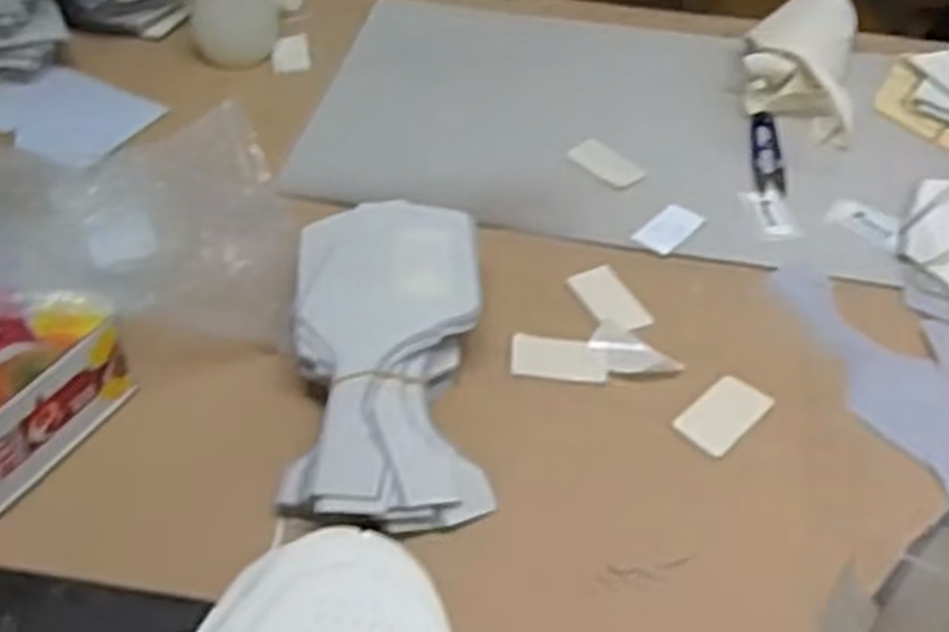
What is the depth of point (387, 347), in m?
0.578
